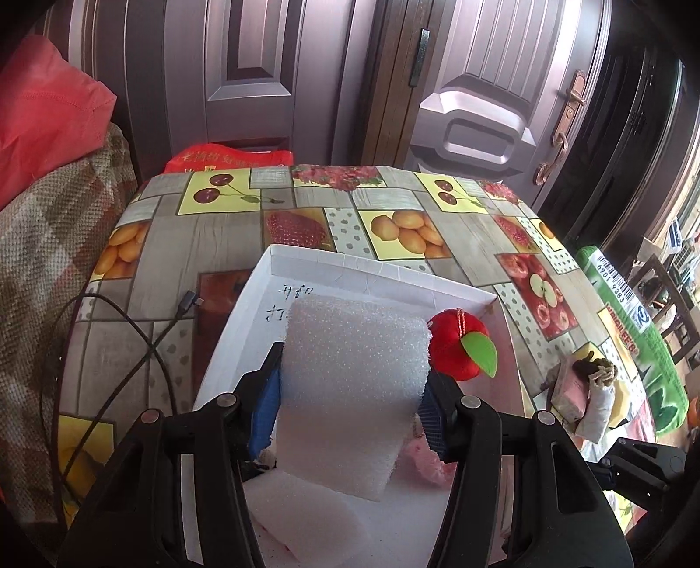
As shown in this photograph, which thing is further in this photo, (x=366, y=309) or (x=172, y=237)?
(x=172, y=237)

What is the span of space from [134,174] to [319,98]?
1.501ft

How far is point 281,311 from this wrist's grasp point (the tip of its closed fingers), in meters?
0.134

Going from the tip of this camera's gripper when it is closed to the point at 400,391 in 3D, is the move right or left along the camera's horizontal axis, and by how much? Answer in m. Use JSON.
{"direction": "right", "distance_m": 0.019}

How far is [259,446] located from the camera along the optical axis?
0.066 meters

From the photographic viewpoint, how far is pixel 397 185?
445mm

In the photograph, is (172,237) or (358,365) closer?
(358,365)

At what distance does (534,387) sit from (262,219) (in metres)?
0.397

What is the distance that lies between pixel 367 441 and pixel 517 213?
59.4cm

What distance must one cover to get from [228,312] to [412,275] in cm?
18.5

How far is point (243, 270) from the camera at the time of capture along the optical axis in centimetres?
27.8

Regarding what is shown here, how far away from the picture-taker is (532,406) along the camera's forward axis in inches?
8.81

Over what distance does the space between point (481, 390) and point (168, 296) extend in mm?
329

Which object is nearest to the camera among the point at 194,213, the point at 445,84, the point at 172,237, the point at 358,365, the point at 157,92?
the point at 358,365

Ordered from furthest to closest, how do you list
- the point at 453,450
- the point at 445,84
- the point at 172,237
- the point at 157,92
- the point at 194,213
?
the point at 445,84 → the point at 157,92 → the point at 194,213 → the point at 172,237 → the point at 453,450

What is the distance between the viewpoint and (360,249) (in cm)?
33.2

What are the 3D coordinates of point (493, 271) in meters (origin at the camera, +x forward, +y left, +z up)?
(0.355, -0.216, 0.020)

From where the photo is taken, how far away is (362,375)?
0.086m

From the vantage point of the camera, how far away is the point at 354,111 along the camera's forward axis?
553 mm

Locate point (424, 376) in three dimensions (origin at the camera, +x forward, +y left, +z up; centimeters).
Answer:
(8.7, -2.7, -3.1)

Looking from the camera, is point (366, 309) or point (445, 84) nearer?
point (366, 309)

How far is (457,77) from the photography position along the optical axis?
531 millimetres

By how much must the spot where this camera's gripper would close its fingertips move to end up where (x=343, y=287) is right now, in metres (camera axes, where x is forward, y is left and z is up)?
(0.146, 0.003, 0.033)

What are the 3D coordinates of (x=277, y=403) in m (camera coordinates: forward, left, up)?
(0.091, 0.026, -0.044)

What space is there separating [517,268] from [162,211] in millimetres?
543

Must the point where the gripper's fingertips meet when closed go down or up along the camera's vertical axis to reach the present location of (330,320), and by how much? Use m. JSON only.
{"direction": "up", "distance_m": 0.023}

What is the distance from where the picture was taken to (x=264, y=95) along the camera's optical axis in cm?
51.1
